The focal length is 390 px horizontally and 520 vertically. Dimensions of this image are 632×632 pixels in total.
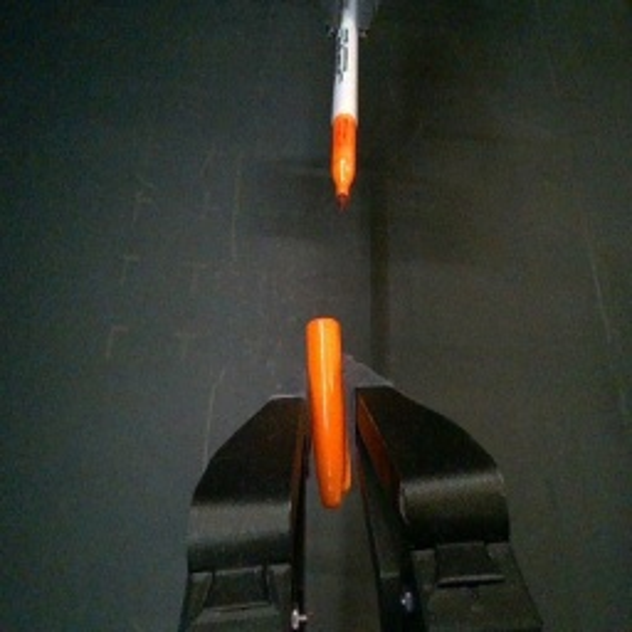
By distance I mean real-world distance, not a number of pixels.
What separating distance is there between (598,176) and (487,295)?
0.13 m

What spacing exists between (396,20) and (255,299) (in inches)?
9.38

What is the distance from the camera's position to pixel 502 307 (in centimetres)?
26.5

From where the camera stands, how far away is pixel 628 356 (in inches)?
10.21

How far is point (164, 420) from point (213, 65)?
223mm

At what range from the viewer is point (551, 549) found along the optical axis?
223 mm

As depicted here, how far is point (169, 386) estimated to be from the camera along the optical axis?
0.24 meters

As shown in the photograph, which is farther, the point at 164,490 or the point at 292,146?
the point at 292,146

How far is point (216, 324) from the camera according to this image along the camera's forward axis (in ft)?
0.83

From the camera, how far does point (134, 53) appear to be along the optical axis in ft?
1.06

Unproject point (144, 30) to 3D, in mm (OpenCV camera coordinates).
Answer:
(-148, -188, 331)

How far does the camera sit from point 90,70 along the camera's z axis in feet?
1.04

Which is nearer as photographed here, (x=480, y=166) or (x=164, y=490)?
(x=164, y=490)

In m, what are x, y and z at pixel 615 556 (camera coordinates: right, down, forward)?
(0.175, 0.103, 0.223)

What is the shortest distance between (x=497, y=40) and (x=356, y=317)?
246 mm

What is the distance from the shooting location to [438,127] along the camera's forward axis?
310mm

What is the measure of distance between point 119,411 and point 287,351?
0.11 m

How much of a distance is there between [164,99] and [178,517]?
0.24 metres

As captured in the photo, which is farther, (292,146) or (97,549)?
(292,146)

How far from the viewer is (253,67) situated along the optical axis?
32.1 centimetres

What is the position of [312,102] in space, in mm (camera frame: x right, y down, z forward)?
(-3, -132, 312)
